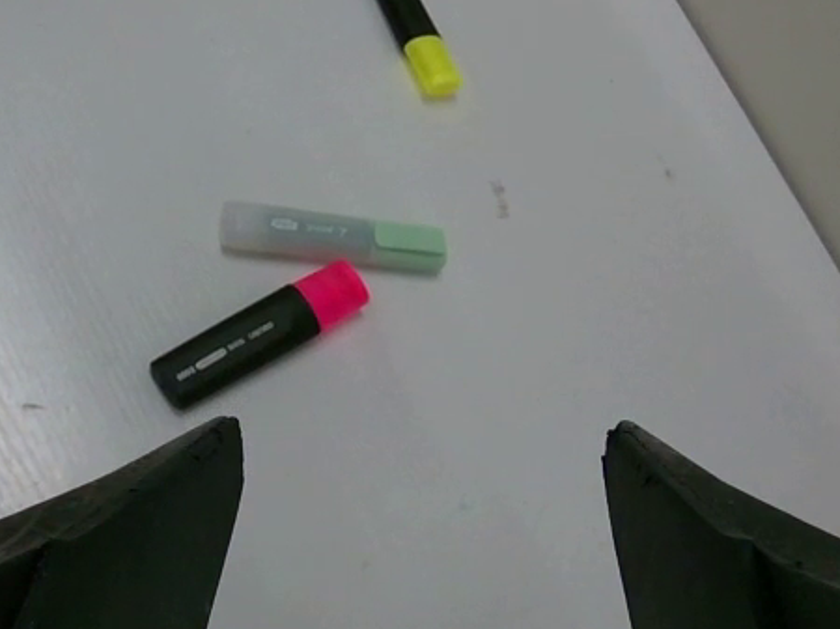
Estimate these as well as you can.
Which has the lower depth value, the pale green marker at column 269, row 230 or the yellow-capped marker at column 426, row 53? The pale green marker
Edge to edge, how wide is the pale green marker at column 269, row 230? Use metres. 0.023m
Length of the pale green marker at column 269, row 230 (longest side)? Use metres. 0.115m
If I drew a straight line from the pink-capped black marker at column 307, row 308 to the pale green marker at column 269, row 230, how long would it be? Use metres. 0.044m
